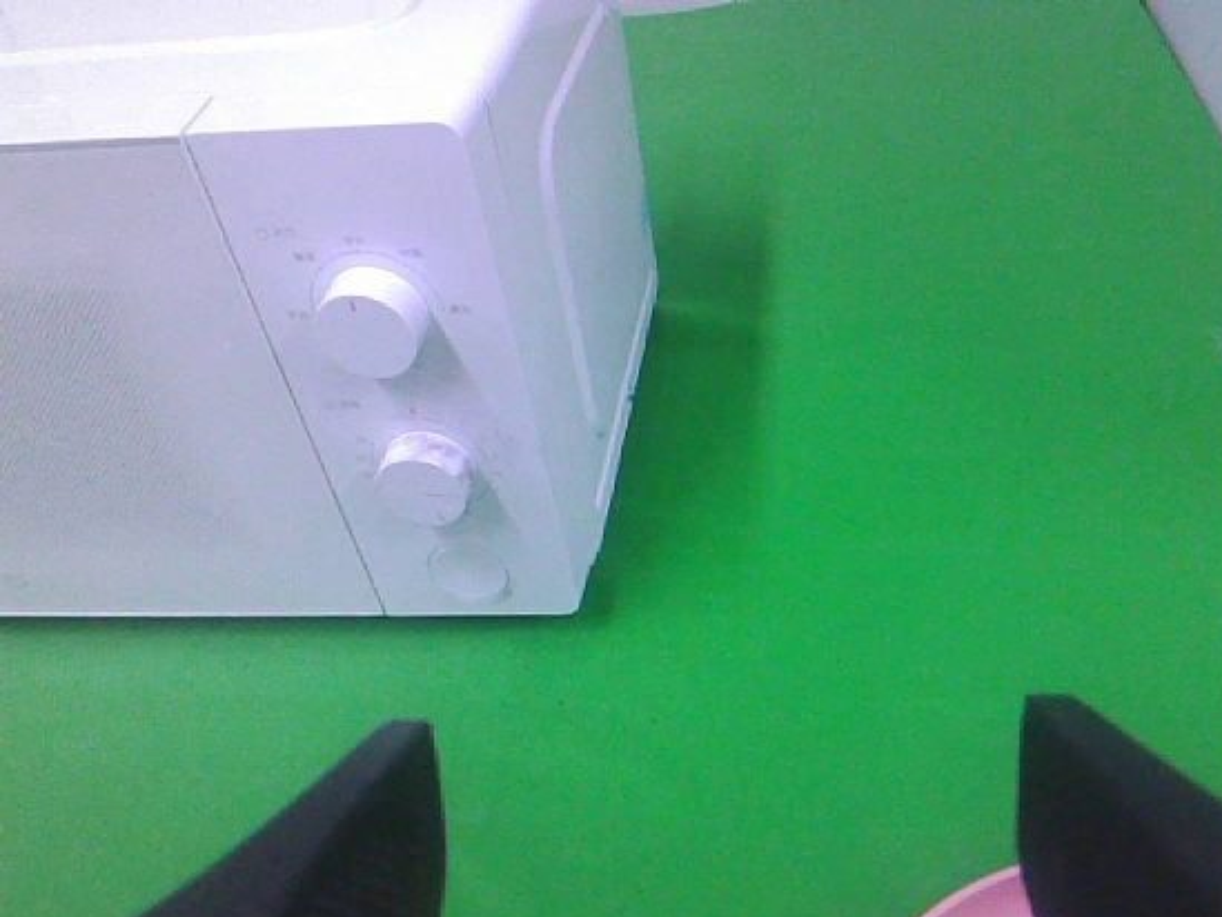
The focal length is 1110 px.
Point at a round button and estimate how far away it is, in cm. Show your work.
Location: (372, 317)
Endpoints: (343, 368), (401, 276)
Span in pixels = sqrt((401 - 343)^2 + (368 - 276)^2) = 109 px
True span ≈ 4.0 cm
Depth = focal length * true span / span in pixels = 1110 * 4.0 / 109 = 40.7 cm
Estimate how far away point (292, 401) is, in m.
0.430
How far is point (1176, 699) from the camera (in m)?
0.464
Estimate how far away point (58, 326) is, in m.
0.413
